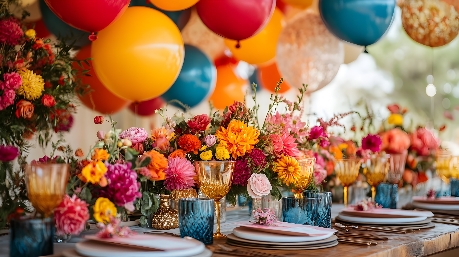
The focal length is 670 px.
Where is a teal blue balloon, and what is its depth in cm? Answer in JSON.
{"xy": [192, 79], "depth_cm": 267.6}
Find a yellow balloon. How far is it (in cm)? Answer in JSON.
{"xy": [138, 54], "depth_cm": 225.4}
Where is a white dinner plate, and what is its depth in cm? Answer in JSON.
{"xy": [273, 236], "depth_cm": 158.5}
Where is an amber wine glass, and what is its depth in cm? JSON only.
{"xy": [215, 183], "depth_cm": 166.6}
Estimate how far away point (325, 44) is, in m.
2.832
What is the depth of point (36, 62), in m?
2.060
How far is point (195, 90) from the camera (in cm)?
269.1
